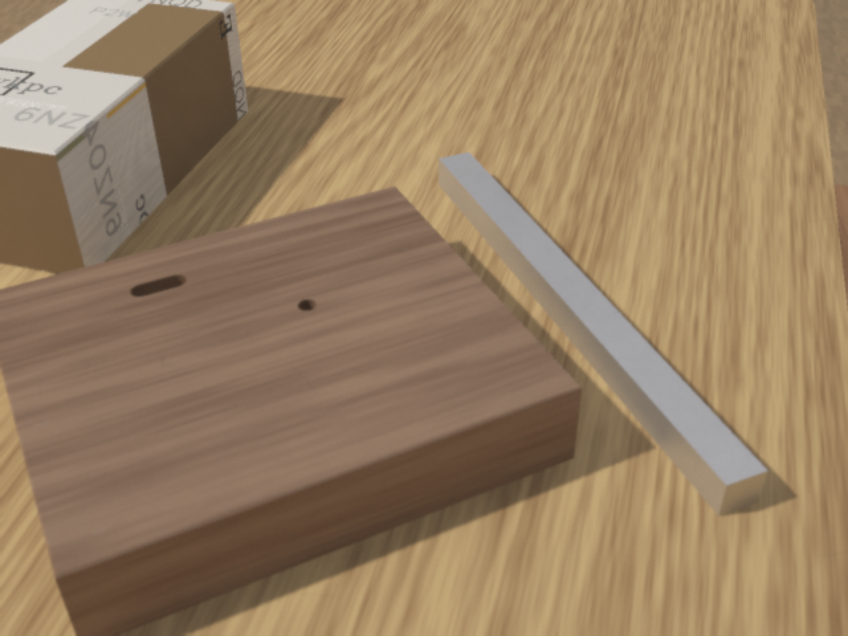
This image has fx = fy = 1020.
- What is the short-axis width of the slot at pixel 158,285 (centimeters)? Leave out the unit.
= 0.6
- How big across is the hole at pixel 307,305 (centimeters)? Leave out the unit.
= 0.5
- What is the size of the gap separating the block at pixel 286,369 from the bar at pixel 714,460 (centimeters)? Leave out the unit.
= 2.3
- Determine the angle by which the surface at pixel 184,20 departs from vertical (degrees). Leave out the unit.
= 90
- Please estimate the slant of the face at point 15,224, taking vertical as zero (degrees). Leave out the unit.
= 0
